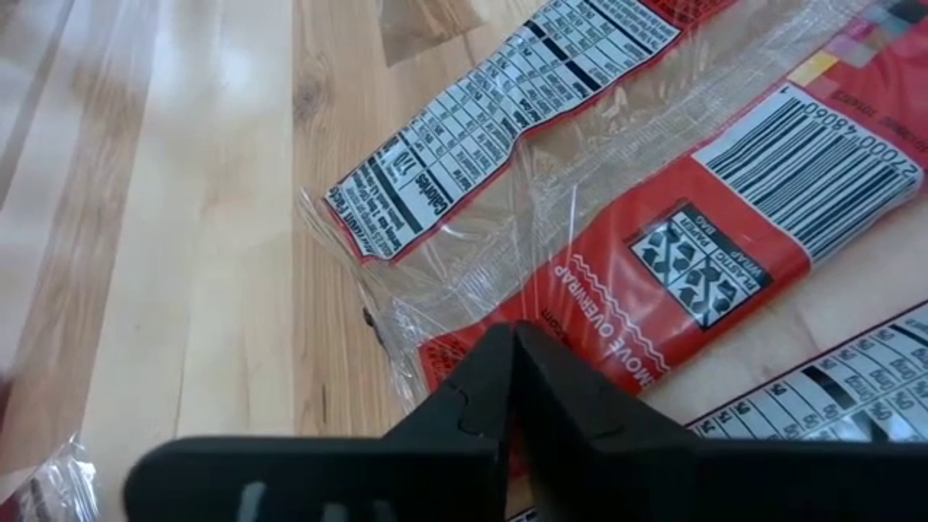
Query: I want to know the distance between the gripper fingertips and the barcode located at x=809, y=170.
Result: The gap is 6.8 cm.
